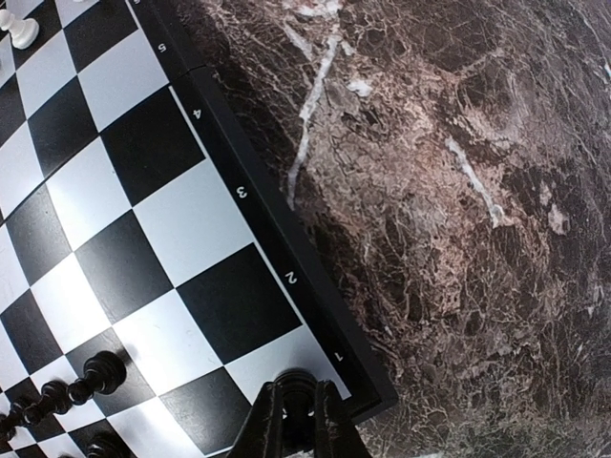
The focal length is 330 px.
Operator: Depth to the spot at pixel (321, 68), please. In millimetres, please. Return JSON.
Robot: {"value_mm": 118}
Operator: depth of the spot at pixel (449, 44)
In millimetres, please. Return JSON.
Robot: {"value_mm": 117}
Operator: What's the depth to the spot at pixel (322, 278)? In millimetres, please. Return JSON.
Robot: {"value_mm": 105}
Operator: In three-dimensional space, how far apart are the spot at pixel (449, 44) and the spot at pixel (136, 107)? In millimetres, please. Return JSON.
Robot: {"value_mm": 131}
